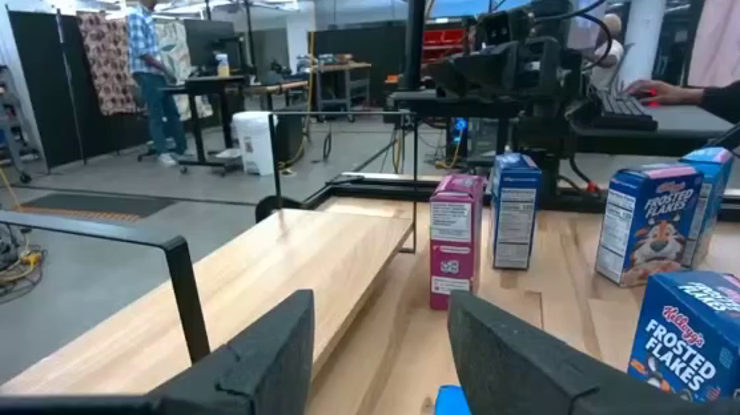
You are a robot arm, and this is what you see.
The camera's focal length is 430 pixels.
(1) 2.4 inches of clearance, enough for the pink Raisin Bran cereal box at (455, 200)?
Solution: Yes.
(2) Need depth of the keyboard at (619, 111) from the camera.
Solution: 99.9 centimeters.
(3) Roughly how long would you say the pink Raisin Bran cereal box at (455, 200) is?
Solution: 11.5 centimeters.
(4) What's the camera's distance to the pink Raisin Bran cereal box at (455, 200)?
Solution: 39.0 centimeters.
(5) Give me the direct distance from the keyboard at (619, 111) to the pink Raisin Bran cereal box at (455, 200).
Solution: 85.5 centimeters.
